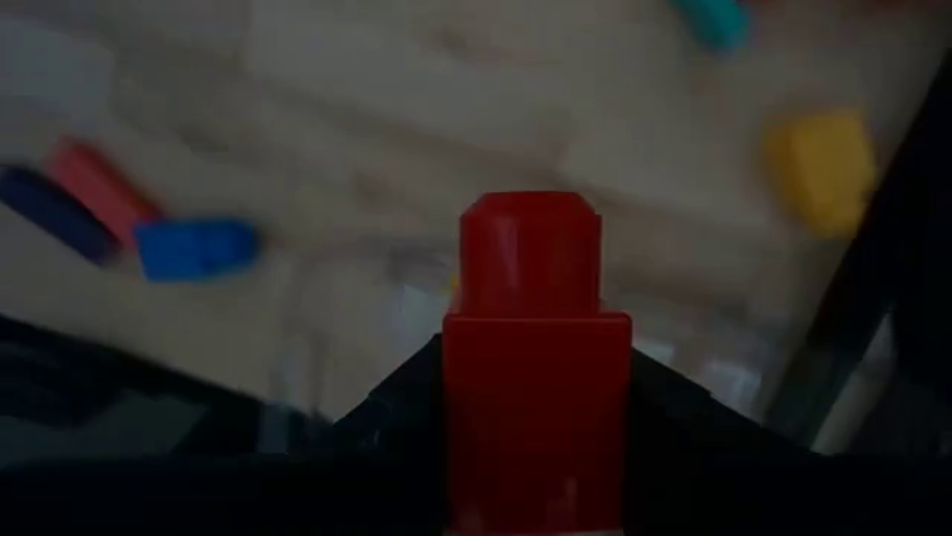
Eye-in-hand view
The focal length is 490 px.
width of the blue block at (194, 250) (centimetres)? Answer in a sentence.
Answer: The width across the blue block at (194, 250) works out to 3 cm.
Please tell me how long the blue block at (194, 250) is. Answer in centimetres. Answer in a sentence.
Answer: The real-world length of the blue block at (194, 250) comes to approximately 7 cm.
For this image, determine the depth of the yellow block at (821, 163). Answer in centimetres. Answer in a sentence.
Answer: The yellow block at (821, 163) has a depth from the camera of 23 cm.
